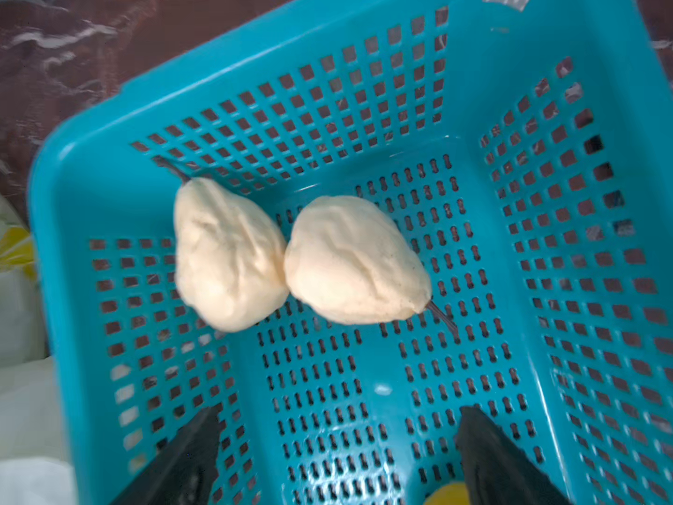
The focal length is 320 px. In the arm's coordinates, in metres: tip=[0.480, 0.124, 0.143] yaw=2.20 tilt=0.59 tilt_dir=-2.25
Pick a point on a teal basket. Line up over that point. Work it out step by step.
Teal basket: pixel (464, 72)
Going straight down, the gripper lands at: (369, 341)
Error right in the image ≈ 0.055 m
Error up in the image ≈ 0.142 m
Image right, in the arm's axes = (cos(yaw), sin(yaw)) = (cos(2.20), sin(2.20)) = (-0.589, 0.808)
Image up, in the arm's axes = (-sin(yaw), cos(yaw)) = (-0.808, -0.589)
Move = error right * image right + error up * image up = 0.055 * (-0.589, 0.808) + 0.142 * (-0.808, -0.589) = (-0.147, -0.039) m
Goal = tip + move = (0.480, 0.124) + (-0.147, -0.039) = (0.333, 0.085) m
Distance to move = sqrt((-0.147)^2 + (-0.039)^2) = 0.152 m
Lined up before the move (within 0.02 m)? 0.152 >= 0.02, so no
